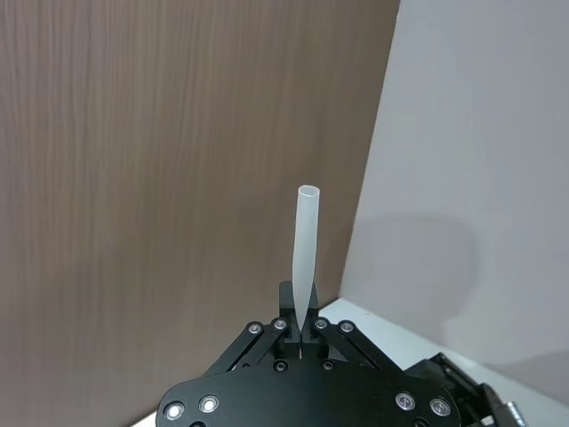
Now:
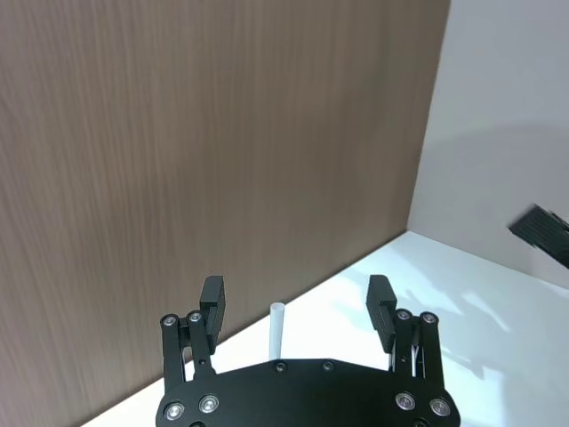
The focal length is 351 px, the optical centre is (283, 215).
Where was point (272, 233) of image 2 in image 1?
[205, 305]
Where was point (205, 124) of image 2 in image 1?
[147, 210]
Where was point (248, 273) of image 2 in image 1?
[178, 345]
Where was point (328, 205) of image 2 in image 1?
[263, 277]
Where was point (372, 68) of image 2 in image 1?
[309, 157]
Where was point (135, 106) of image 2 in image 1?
[79, 196]
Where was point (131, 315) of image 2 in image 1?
[48, 395]
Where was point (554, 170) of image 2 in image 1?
[460, 253]
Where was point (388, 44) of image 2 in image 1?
[324, 137]
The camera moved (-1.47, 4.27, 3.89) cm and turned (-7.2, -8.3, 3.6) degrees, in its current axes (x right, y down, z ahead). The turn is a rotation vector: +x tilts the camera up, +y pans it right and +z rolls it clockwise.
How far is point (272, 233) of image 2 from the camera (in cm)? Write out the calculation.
Same point in image 1: (205, 305)
Lens distortion: small
With the camera's turn undone = (205, 305) rotated by (7.2, 8.3, -3.6) degrees = (262, 261)
Shift in y = 261 - 233 = 28 px
Pixels from centre = 261 - 215 = 46 px
Depth = (focal length · move down - pixels from centre · move ahead) / shift = (351 · 4.27 - 46 · 3.89) / 28 = (1498.77 - 178.94) / 28 = 1319.83 / 28 = 47.1 cm
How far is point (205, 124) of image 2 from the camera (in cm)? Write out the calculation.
Same point in image 1: (147, 210)
Lens distortion: small
With the camera's turn undone = (147, 210) rotated by (7.2, 8.3, -3.6) degrees = (201, 173)
Shift in y = 173 - 124 = 49 px
Pixels from centre = 173 - 215 = -42 px
Depth = (focal length · move down - pixels from centre · move ahead) / shift = (351 · 4.27 - (-42) · 3.89) / 49 = (1498.77 - (-163.38)) / 49 = 1662.15 / 49 = 33.9 cm
